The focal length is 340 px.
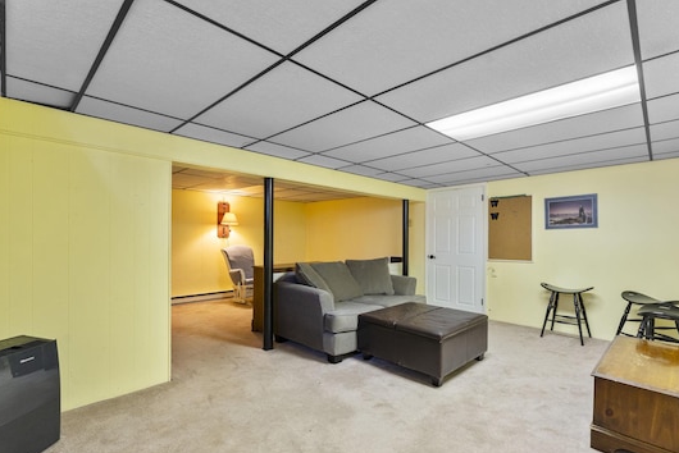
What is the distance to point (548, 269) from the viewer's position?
4276 millimetres

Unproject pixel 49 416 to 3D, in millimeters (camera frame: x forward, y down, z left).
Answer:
(1903, 1067, 1614)

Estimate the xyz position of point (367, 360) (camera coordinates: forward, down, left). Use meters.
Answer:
(3.26, 1.33, -0.28)

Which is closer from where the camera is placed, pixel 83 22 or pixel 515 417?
pixel 83 22

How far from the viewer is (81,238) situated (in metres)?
2.44

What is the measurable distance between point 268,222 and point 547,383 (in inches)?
117

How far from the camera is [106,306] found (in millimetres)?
2517

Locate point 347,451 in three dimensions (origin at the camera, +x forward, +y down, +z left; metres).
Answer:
(1.82, 1.26, -0.05)

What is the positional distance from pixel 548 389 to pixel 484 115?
2172mm

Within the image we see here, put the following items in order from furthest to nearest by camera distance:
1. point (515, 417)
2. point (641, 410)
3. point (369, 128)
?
point (369, 128), point (515, 417), point (641, 410)

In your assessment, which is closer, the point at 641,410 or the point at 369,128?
the point at 641,410

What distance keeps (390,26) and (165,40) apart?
0.98m

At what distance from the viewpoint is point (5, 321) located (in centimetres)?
215

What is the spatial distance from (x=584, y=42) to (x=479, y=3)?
0.61 meters

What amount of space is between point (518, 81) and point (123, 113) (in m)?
2.54

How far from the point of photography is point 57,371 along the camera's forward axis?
6.38 feet

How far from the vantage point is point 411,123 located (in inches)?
100

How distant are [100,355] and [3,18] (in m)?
2.08

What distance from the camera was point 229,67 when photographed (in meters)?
1.77

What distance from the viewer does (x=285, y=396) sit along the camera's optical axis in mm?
2497

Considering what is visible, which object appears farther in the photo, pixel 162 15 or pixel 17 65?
pixel 17 65

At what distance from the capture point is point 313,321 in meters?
3.36

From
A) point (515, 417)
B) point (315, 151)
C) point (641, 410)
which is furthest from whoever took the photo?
point (315, 151)
